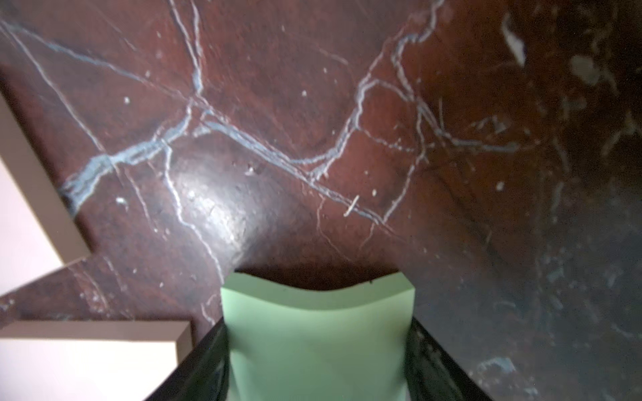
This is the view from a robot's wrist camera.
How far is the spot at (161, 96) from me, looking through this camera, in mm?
84
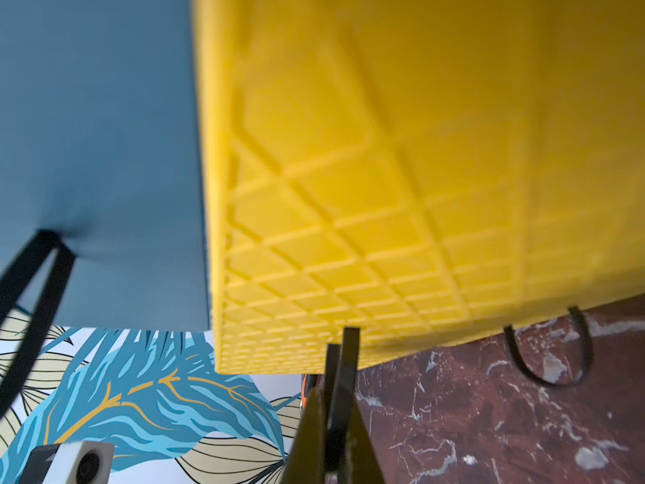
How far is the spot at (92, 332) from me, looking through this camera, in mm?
583
